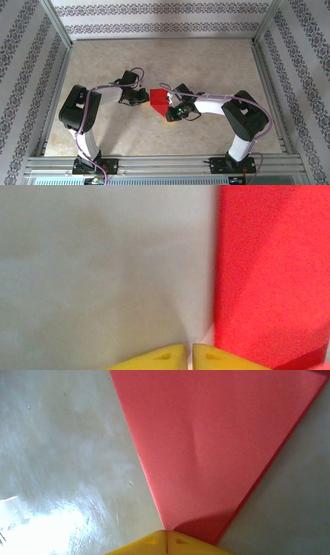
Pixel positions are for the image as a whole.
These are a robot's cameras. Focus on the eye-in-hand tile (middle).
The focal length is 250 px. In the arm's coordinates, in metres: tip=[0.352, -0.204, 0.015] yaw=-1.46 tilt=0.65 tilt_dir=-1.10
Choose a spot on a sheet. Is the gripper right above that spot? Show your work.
Sheet: at (279, 269)
Spot straight below the gripper: (185, 353)
Error right in the image ≈ 0.050 m
Error up in the image ≈ 0.027 m
Image right, in the arm's axes = (cos(yaw), sin(yaw)) = (cos(-1.46), sin(-1.46)) = (0.111, -0.994)
Image up, in the arm's axes = (-sin(yaw), cos(yaw)) = (0.994, 0.111)
Move = error right × image right + error up × image up = 0.050 × (0.111, -0.994) + 0.027 × (0.994, 0.111) = (0.032, -0.047) m
Target = tip + move = (0.352, -0.204) + (0.032, -0.047) = (0.384, -0.251) m
Length of the move = √(0.032² + (-0.047)²) = 0.057 m
Lined up (within 0.02 m)? 0.057 ≥ 0.02, so no
